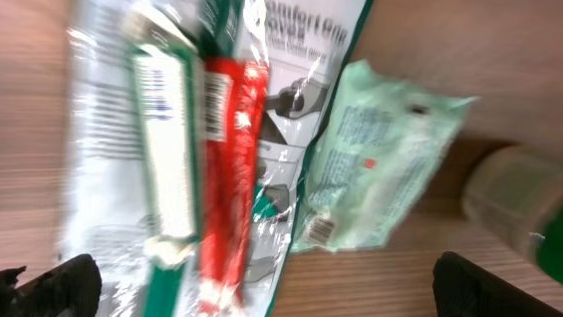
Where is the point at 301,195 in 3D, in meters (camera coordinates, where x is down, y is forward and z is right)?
(0.022, 0.190, 0.011)

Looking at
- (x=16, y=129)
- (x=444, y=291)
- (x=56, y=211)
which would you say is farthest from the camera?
(x=56, y=211)

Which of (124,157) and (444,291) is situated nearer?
(444,291)

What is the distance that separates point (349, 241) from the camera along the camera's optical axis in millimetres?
197

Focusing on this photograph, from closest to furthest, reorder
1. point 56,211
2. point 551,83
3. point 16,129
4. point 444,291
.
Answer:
point 444,291 < point 16,129 < point 56,211 < point 551,83

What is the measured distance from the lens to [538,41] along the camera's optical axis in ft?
0.69

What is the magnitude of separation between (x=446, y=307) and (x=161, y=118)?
124 mm

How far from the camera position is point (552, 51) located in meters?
0.22

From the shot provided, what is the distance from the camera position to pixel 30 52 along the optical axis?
6.04 inches

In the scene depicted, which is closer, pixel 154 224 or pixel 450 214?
pixel 154 224

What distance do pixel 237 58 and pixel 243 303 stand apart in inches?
6.14

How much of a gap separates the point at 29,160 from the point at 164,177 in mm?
86

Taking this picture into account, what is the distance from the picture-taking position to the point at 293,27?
6.14 inches

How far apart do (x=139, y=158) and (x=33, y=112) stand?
0.06m

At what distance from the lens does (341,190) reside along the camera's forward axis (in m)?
0.19

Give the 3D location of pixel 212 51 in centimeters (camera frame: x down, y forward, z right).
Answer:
(-5.2, 15.4, -3.3)

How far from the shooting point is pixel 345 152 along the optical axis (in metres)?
0.18

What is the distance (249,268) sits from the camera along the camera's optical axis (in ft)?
0.66

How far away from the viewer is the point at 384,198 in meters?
0.19

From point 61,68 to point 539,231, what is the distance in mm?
273

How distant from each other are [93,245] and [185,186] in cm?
7.3

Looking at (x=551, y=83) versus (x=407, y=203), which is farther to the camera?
(x=551, y=83)

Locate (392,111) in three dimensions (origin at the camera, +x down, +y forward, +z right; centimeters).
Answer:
(-2.5, 17.0, 5.7)
